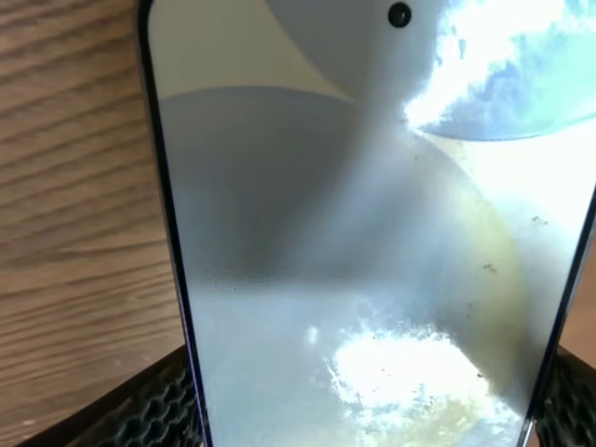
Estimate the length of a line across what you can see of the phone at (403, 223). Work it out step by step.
Actual span ≈ 7.7 cm
Endpoints: (167, 223), (594, 223)
Apparent span = 594 − 167 = 427 px
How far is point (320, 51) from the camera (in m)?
0.062
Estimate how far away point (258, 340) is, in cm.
8.0
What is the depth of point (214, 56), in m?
0.062
